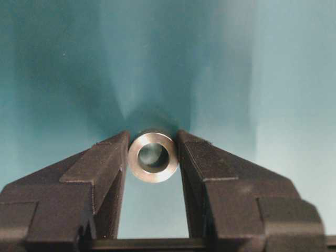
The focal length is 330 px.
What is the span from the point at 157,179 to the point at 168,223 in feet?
0.090

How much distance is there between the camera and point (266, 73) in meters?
0.160

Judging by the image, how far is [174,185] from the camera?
0.170m

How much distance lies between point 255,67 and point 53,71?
0.095 metres

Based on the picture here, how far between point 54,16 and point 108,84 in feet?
0.127

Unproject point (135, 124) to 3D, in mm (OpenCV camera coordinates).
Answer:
(-13, 0, 163)

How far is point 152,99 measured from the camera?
6.33 inches

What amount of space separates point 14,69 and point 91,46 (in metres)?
0.038

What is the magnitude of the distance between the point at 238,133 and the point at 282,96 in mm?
28

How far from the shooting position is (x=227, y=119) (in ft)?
0.541

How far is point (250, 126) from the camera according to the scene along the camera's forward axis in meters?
0.166

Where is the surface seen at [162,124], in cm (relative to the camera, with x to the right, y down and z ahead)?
(0.0, 0.0, 16.3)

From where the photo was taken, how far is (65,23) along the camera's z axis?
152mm

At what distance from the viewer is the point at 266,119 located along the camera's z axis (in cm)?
16.5

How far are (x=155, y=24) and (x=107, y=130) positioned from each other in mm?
55

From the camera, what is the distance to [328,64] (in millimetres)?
160

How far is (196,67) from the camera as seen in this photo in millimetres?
159

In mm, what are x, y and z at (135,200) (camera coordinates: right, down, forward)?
(-14, 39, 171)
